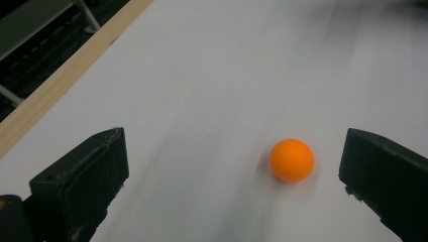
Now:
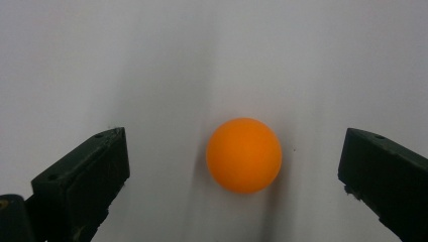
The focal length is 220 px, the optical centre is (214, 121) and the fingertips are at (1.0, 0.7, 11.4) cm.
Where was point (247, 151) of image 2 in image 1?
[294, 153]
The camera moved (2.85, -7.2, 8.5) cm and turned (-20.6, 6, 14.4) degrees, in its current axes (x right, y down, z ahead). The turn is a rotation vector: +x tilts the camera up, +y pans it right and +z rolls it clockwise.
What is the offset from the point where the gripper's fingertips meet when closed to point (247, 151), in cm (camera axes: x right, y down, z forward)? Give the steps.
In image 1: (294, 153)
Lens distortion: small
Without the rotation = (294, 153) rotated by (20.6, -6, -14.4) degrees = (266, 56)
Parallax in y = 56 − 151 = -95 px
Pixels from centre = 56 − 121 = -65 px
Depth = (focal length × move down − pixels from centre × move ahead) ÷ parallax = (220 × (-7.2) − (-65) × 8.5) ÷ (-95) = (-1584 − (-552.5)) ÷ (-95) = -1031.5 ÷ (-95) = 10.9 cm
Right of the camera = (x − centre x) × depth ÷ focal length = (247 − 214) × 10.9 ÷ 220 = 1.6 cm
Down from the camera = (y − centre y) × depth ÷ focal length = (151 − 121) × 10.9 ÷ 220 = 1.5 cm
Offset = (right, down, depth) − fingertips = (1.6, 1.5, 10.9) − (1.0, 0.7, 11.4) = (0.6, 0.8, -0.5) cm
Between the fingers? yes
